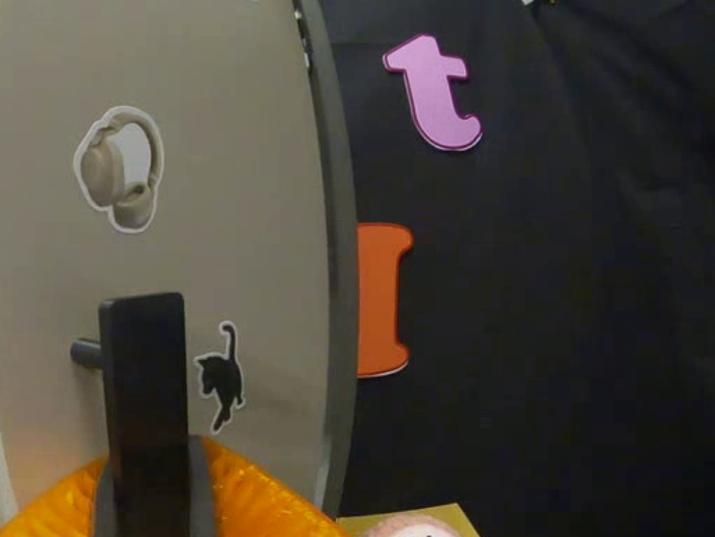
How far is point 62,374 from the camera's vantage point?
9.8cm

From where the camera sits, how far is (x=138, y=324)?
10.3 centimetres

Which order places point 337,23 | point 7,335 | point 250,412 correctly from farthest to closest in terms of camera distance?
1. point 337,23
2. point 250,412
3. point 7,335

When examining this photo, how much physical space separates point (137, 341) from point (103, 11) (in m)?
0.123

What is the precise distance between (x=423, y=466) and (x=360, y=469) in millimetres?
68

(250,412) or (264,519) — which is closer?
(264,519)

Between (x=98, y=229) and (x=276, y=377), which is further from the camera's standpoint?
(x=276, y=377)

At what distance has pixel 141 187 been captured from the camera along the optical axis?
4.74 inches

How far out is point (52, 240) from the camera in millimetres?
97

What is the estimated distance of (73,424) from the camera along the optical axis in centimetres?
9.9

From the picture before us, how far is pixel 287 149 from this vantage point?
17.3 centimetres

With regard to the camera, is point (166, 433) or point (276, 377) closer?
point (166, 433)

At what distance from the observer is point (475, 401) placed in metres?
0.433

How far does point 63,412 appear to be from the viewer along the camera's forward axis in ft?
0.318

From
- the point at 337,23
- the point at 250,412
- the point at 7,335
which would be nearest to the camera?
the point at 7,335

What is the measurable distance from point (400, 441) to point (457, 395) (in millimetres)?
75

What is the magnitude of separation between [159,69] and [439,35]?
0.389 metres

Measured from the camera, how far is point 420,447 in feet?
1.407

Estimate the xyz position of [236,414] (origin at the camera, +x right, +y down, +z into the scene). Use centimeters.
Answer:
(-4.0, 6.1, 15.1)

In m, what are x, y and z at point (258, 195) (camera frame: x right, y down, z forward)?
(-0.036, -0.030, 0.161)

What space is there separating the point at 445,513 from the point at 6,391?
0.483 meters

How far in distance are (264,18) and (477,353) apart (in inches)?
14.61

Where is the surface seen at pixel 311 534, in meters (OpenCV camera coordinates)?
(-0.003, 0.070, 0.090)
